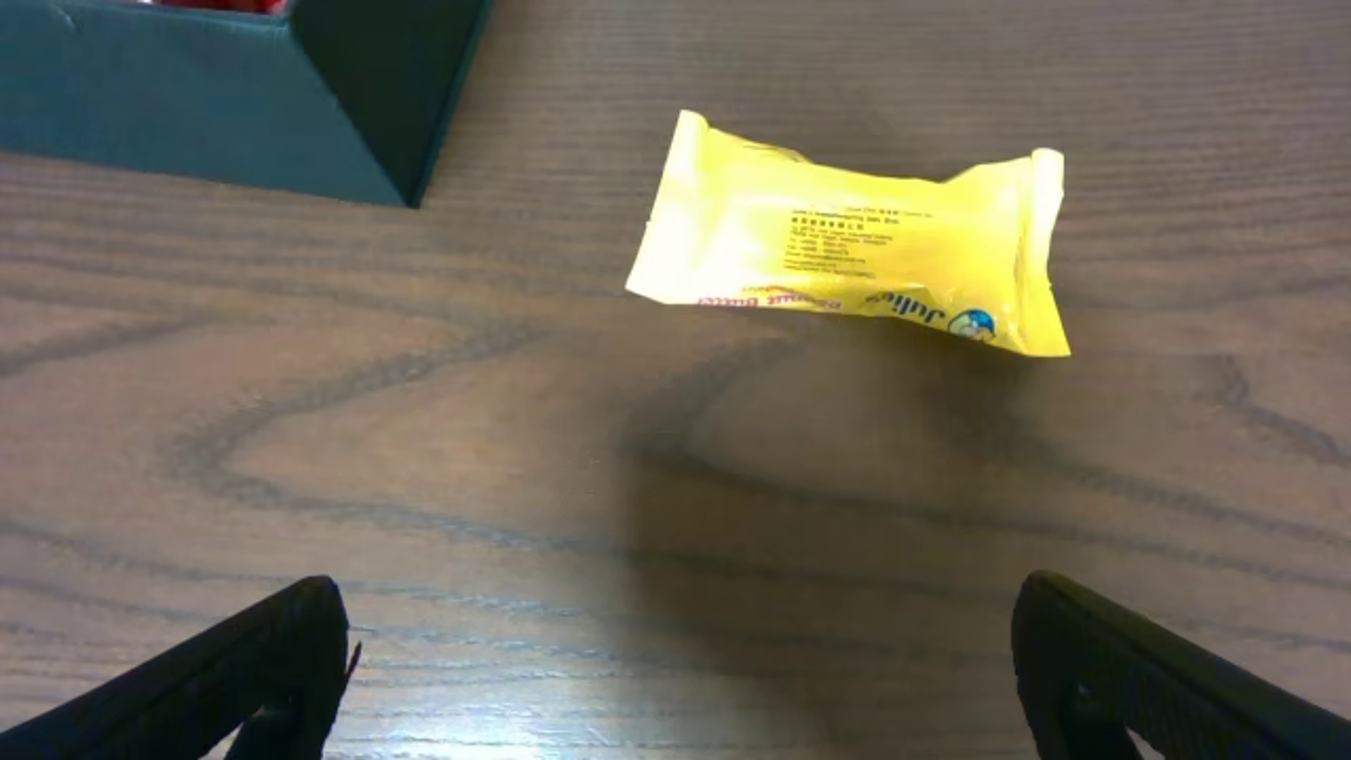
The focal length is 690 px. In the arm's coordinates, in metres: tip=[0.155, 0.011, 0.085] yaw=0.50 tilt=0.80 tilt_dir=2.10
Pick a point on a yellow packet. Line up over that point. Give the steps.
Yellow packet: pixel (782, 233)
Where the gripper would land: (678, 634)
Gap right in the image ≈ 0.030 m
Gap up in the image ≈ 0.111 m
Image right, in the arm's axes = (cos(yaw), sin(yaw)) = (cos(0.50), sin(0.50)) = (0.878, 0.479)
Image up, in the arm's axes = (-sin(yaw), cos(yaw)) = (-0.479, 0.878)
Move = gap right * image right + gap up * image up = 0.030 * (0.878, 0.479) + 0.111 * (-0.479, 0.878) = (-0.027, 0.112) m
Goal = tip + move = (0.155, 0.011) + (-0.027, 0.112) = (0.128, 0.123) m
Distance to move = sqrt((-0.027)^2 + 0.112^2) = 0.115 m
Lined up before moving (within 0.02 m)? 0.115 >= 0.02, so no
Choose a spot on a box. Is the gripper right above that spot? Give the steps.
Box: pixel (298, 102)
Where the gripper would land: (678, 634)
Gap right in the image ≈ -0.103 m
Gap up in the image ≈ 0.134 m
Image right, in the arm's axes = (cos(yaw), sin(yaw)) = (cos(0.50), sin(0.50)) = (0.878, 0.479)
Image up, in the arm's axes = (-sin(yaw), cos(yaw)) = (-0.479, 0.878)
Move = gap right * image right + gap up * image up = -0.103 * (0.878, 0.479) + 0.134 * (-0.479, 0.878) = (-0.155, 0.068) m
Goal = tip + move = (0.155, 0.011) + (-0.155, 0.068) = (0.000, 0.079) m
Distance to move = sqrt((-0.155)^2 + 0.068^2) = 0.169 m
Lined up (within 0.02 m)? 0.169 >= 0.02, so no
